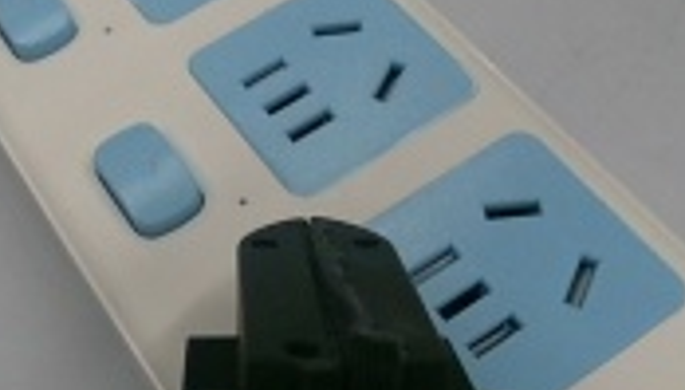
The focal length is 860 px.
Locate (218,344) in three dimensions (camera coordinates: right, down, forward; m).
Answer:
(-0.013, 0.016, 0.088)

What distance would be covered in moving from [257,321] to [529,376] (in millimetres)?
44

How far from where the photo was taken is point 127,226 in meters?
0.124

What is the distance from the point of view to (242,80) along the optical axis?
5.41 inches

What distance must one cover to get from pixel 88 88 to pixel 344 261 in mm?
64

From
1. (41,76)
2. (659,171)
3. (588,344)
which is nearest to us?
(588,344)

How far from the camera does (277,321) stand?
85mm

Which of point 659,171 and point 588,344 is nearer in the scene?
point 588,344

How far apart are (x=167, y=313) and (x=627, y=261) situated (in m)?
0.063

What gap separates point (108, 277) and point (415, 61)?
59mm

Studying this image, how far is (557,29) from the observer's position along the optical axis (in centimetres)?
17.9

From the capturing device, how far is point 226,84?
0.137m

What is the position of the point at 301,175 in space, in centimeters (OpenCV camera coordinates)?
(-0.6, -0.3, 12.8)

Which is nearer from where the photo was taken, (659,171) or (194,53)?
(194,53)

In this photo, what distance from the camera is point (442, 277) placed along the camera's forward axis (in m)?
0.119

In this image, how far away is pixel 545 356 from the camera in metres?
0.113

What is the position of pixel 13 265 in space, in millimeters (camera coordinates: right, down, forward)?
(-61, 13, 153)

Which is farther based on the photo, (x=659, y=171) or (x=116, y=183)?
(x=659, y=171)

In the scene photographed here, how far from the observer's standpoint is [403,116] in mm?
134

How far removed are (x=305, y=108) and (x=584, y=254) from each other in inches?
1.83

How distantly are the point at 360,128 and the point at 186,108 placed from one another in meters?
0.027

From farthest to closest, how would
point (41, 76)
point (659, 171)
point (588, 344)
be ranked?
point (659, 171)
point (41, 76)
point (588, 344)

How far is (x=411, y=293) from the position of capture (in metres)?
0.091
